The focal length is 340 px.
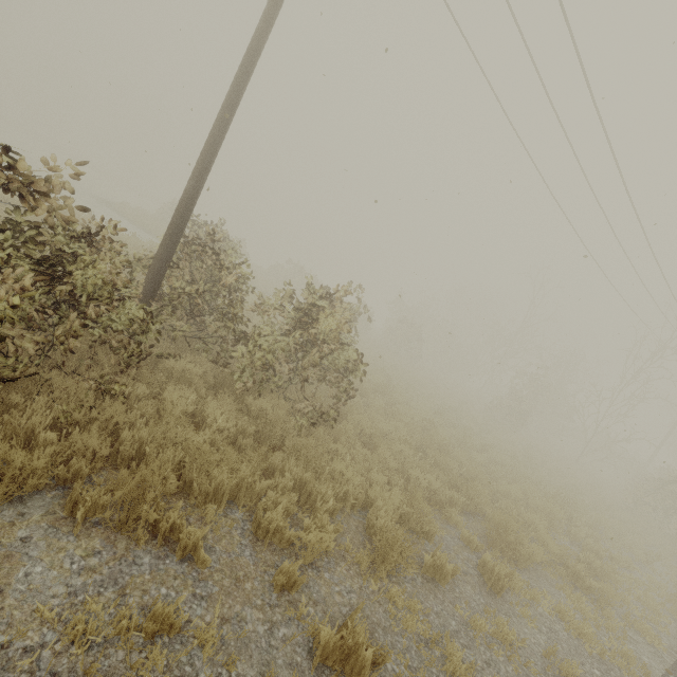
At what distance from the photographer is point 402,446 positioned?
26.0 feet

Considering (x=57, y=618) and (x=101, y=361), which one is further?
(x=101, y=361)

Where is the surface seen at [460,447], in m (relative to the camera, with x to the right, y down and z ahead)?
(4.37, 3.91, 12.10)

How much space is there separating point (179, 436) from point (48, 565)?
219 cm

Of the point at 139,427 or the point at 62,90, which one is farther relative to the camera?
the point at 62,90

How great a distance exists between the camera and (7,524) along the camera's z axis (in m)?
2.68

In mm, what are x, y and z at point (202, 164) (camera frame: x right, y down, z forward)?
(-2445, -3131, 6090)

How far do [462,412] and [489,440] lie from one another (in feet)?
10.3

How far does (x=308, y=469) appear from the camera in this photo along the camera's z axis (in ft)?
17.9

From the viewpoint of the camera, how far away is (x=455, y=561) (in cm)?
545

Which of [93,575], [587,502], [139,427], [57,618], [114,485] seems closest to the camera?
[57,618]

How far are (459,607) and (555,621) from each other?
2320mm

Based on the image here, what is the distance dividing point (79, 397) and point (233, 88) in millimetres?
5708

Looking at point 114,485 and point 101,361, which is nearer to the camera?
point 114,485

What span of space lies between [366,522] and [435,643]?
1.53 metres

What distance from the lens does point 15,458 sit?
2.73m

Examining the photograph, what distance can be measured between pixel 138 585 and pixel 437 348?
114ft

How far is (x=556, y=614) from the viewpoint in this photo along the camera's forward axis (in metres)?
5.57

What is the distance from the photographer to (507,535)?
6285 mm

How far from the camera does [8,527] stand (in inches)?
105

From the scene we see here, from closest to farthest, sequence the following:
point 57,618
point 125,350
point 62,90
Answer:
point 57,618, point 125,350, point 62,90

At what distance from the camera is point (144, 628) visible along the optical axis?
242 centimetres
